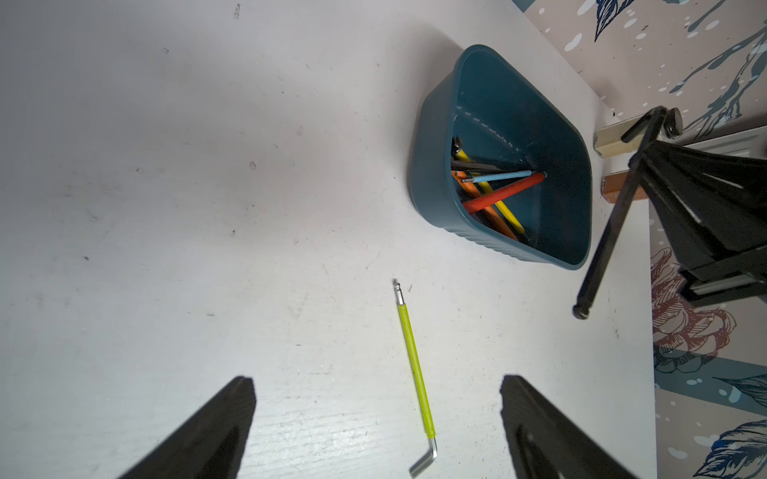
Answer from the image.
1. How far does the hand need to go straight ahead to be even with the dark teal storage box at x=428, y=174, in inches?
6.6 inches
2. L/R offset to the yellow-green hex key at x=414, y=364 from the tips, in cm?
right: 3.4 centimeters
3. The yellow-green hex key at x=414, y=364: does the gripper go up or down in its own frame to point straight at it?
down
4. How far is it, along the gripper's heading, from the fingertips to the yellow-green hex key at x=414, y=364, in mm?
112 millimeters
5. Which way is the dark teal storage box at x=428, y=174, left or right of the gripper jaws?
right
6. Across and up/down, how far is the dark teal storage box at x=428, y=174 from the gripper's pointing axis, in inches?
right: 1.7 inches / up: 1.0 inches
